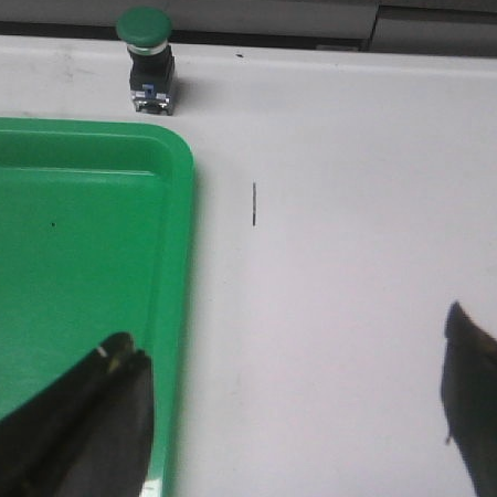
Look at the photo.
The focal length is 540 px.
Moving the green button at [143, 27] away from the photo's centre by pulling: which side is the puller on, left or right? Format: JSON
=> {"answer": "left"}
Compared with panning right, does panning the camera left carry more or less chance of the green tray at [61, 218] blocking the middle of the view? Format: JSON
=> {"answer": "more"}
